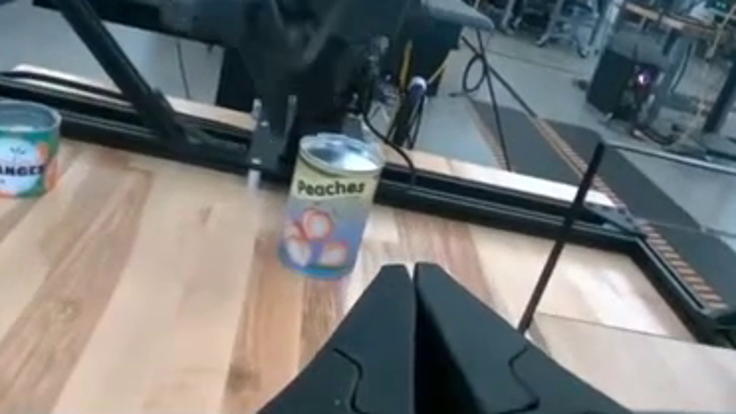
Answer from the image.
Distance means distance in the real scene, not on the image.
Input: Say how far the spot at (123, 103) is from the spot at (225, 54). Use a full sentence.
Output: The segment joining the spot at (123, 103) and the spot at (225, 54) has a length of 375 mm.
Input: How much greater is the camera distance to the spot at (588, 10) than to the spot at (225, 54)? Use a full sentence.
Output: How much farther the spot at (588, 10) is than the spot at (225, 54) from the camera: 3649 mm.
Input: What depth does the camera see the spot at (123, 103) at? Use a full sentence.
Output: By my estimate, the spot at (123, 103) is 670 mm from the camera.
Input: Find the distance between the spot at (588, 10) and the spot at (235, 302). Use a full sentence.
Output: The Euclidean distance from the spot at (588, 10) to the spot at (235, 302) measures 4774 mm.
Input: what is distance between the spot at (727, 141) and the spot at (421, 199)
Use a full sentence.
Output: From the spot at (727, 141) to the spot at (421, 199) it is 4381 mm.
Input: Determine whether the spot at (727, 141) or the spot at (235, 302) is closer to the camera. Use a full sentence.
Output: Between the spot at (727, 141) and the spot at (235, 302), the one that comes first in depth is the spot at (235, 302).
